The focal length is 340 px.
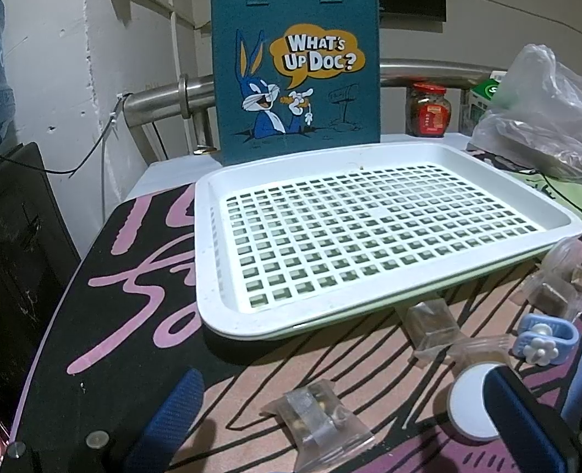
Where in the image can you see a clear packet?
(318, 421)

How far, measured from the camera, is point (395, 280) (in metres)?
0.175

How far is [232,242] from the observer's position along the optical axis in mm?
279

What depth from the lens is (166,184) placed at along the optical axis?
1.529 feet

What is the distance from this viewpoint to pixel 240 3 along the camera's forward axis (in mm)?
406

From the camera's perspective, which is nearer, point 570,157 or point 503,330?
point 503,330

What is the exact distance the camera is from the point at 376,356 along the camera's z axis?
7.00 inches

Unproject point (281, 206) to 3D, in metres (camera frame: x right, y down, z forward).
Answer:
(-0.009, -0.029, 0.329)

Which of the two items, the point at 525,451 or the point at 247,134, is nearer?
the point at 525,451

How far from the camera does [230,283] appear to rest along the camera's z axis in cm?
23.1

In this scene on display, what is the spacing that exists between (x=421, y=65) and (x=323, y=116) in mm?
263

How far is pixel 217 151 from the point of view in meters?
0.579

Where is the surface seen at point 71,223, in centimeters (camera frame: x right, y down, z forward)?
(-36.5, -3.0, 47.1)

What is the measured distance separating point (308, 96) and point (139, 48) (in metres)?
0.415

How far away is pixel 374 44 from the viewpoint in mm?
455

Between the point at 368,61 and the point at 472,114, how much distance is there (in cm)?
25.8

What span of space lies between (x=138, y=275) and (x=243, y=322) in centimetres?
15.5

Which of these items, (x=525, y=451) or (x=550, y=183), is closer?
(x=525, y=451)
